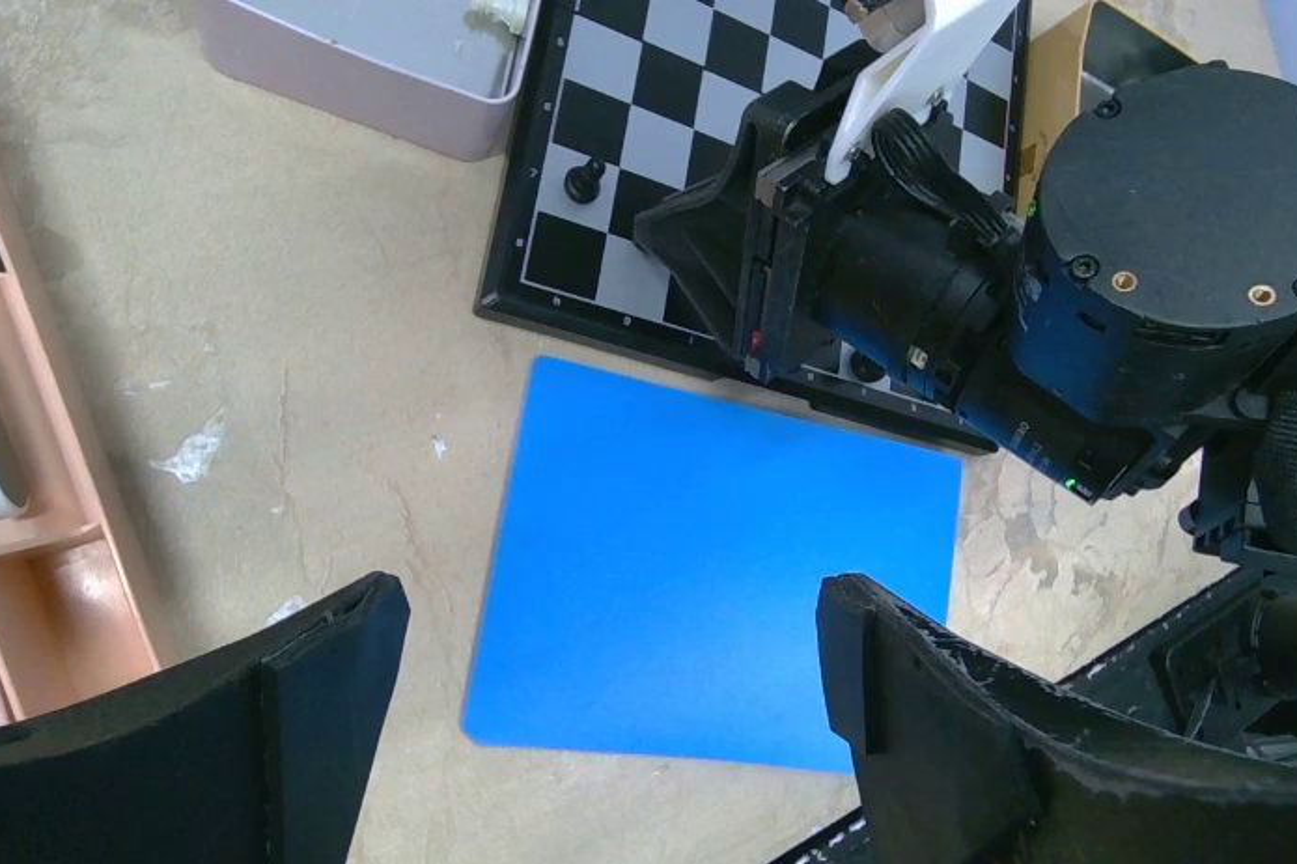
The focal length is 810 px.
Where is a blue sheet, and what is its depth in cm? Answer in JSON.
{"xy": [710, 560], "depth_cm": 36.1}
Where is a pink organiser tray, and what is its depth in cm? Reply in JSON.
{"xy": [62, 420], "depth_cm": 23.7}
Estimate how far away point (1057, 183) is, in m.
0.15
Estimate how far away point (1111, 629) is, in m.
0.47
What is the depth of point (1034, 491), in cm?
45.7
